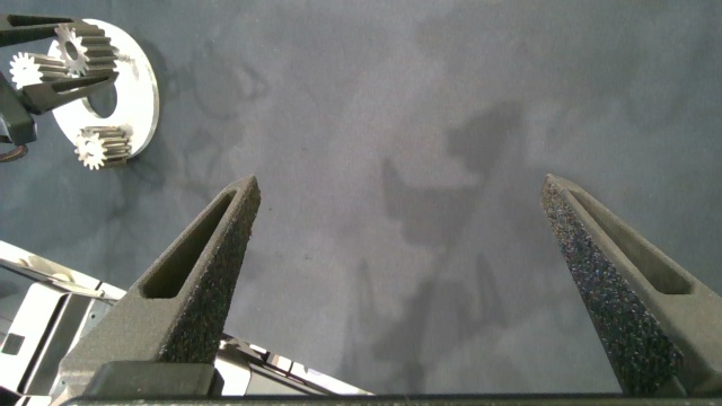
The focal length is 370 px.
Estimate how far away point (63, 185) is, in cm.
42.6
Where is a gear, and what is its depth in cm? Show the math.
Location: (102, 141)
Opposite edges: (102, 126), (102, 167)
Size in pixels = 167 - 126 = 41 px
Real size ~ 4.0 cm
Depth = focal length * real size / size in pixels = 370 * 4.0 / 41 = 36.1 cm
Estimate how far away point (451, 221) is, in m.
0.307
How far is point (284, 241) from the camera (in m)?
0.358
